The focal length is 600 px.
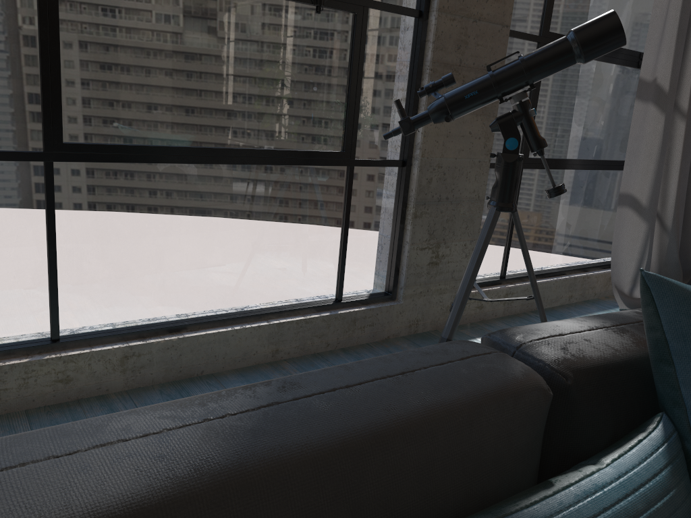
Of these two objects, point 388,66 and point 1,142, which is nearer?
point 1,142

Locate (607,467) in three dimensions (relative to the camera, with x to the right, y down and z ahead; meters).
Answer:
(0.37, 0.30, 0.85)

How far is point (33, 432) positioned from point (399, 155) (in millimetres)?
2179

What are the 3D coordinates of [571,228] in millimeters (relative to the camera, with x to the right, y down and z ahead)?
(1332, -181, 3532)

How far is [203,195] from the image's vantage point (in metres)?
2.17

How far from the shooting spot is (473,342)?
100 cm

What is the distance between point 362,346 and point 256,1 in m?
1.48

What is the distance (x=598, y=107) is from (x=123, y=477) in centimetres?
342

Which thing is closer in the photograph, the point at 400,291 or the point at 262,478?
the point at 262,478

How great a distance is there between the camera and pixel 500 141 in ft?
9.82

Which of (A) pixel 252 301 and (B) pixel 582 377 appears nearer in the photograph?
(B) pixel 582 377

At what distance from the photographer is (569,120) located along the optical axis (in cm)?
326

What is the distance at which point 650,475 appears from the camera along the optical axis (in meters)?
0.85

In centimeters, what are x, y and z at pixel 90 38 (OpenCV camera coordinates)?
(-78, -68, 183)

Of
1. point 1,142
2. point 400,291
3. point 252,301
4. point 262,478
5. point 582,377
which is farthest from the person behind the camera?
point 400,291

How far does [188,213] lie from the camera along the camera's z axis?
216cm

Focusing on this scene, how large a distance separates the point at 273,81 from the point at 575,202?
2.07 metres

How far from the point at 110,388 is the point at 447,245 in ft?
5.26

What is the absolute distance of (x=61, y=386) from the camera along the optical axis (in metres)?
1.99

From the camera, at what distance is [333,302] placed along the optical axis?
2.63 meters

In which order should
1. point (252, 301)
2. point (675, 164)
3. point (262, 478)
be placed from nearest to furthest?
point (262, 478), point (252, 301), point (675, 164)

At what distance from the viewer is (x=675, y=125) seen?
3.36 metres

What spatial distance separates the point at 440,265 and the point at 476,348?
192 centimetres
